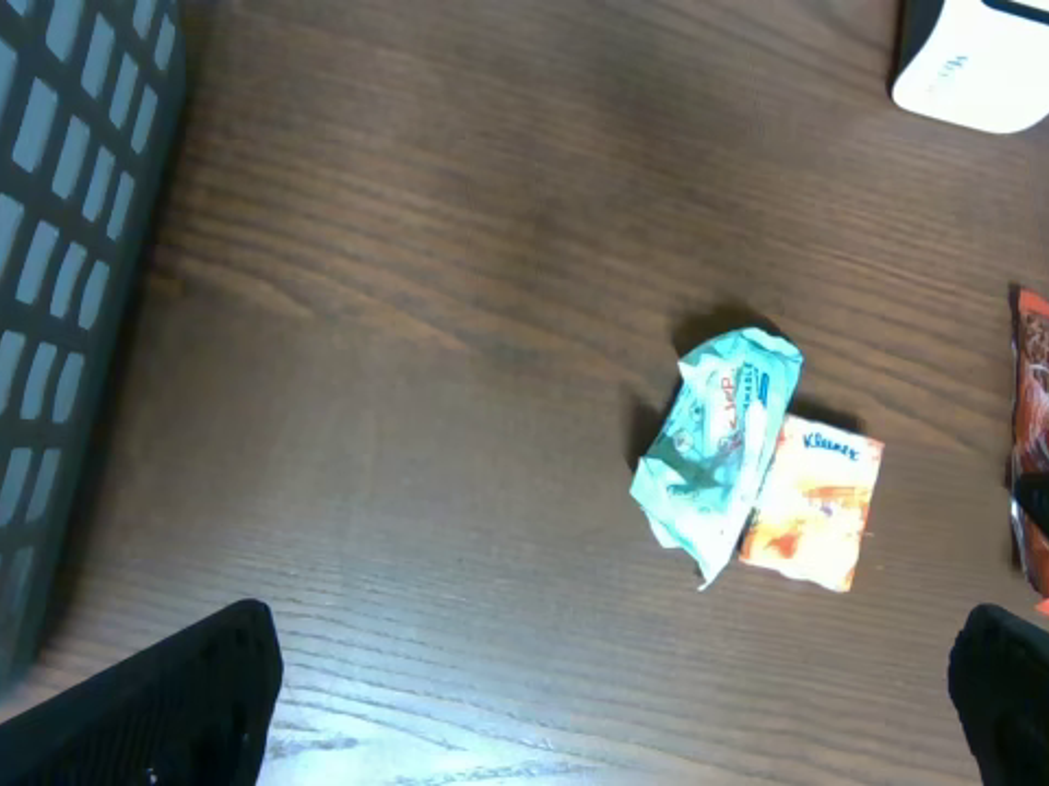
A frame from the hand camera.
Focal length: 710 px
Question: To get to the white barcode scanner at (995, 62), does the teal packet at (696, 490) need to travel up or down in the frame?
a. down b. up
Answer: b. up

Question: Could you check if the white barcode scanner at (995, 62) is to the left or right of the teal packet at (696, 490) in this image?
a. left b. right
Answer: b. right

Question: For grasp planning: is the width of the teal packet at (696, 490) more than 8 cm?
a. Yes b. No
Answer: b. No

